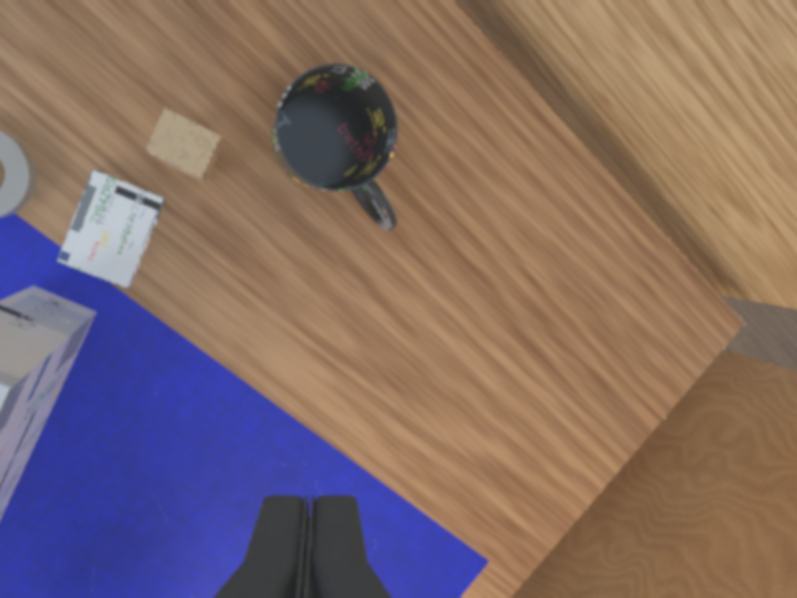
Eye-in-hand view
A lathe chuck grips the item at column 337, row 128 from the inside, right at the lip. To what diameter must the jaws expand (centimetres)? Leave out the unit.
8
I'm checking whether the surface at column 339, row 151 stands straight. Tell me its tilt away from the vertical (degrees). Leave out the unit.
90
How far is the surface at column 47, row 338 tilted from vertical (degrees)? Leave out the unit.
0
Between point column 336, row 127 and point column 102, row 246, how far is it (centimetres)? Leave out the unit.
19
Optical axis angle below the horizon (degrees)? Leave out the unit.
72
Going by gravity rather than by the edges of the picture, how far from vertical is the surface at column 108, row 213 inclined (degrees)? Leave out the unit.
90
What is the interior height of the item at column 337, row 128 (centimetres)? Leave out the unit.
8
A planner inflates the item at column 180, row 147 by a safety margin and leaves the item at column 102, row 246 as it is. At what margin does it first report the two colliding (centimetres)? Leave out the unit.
2
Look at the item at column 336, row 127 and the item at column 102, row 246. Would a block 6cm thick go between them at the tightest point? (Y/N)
Y.
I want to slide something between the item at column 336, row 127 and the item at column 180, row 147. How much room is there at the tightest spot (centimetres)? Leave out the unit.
3
